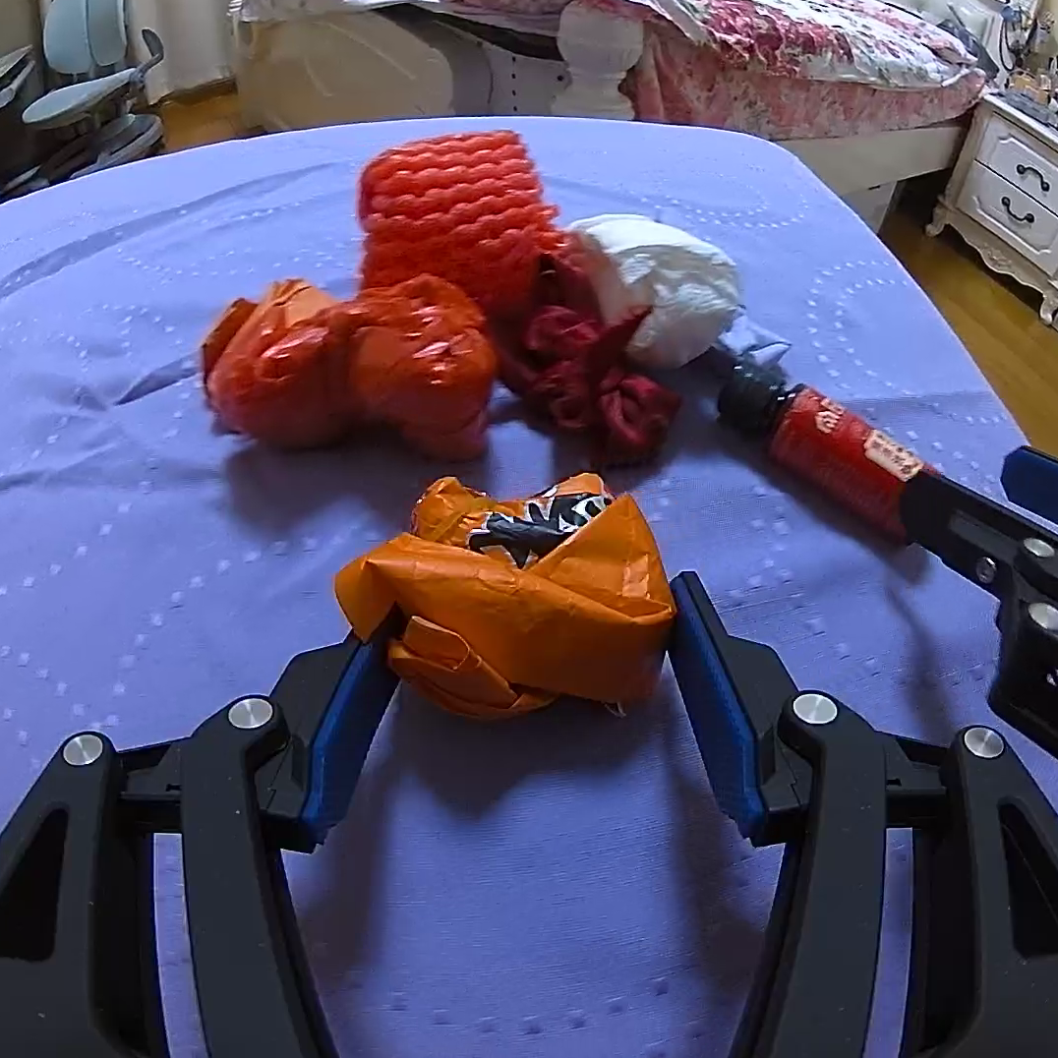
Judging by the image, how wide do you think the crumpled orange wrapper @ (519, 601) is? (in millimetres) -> 40 mm
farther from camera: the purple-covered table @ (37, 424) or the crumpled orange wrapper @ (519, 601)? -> The purple-covered table
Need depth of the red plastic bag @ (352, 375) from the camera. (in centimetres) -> 13.9 cm
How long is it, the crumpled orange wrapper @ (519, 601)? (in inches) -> 2.3 in
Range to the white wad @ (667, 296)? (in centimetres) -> 15.6 cm
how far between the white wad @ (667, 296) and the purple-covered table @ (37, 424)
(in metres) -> 0.214 m
